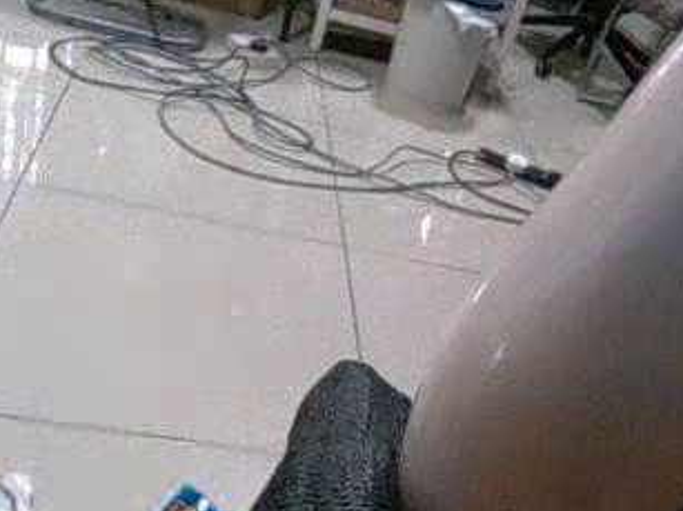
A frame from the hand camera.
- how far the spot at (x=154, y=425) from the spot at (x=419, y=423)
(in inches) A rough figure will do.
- Around 42 inches.
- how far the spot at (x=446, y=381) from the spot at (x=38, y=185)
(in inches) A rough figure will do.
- Around 60 inches.
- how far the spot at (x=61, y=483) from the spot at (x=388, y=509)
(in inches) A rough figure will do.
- Around 39 inches.
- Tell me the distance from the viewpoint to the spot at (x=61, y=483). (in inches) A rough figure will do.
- It's 39 inches away.
